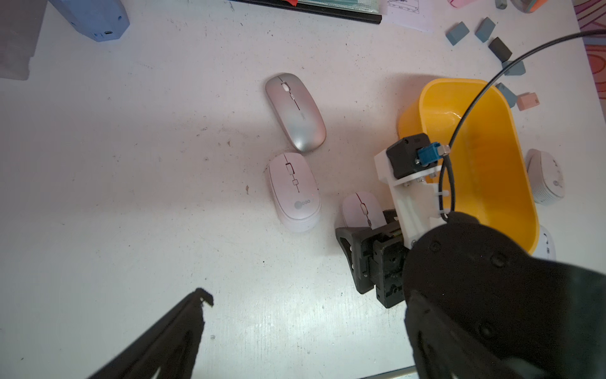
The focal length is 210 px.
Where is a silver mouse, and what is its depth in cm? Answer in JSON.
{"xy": [294, 111], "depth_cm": 29.7}
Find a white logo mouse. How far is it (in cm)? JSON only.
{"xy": [294, 190], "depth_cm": 26.4}
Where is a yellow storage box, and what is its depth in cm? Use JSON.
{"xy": [485, 157], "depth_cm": 35.4}
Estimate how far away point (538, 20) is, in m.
0.466
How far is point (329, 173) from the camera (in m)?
0.310
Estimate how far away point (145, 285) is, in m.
0.239
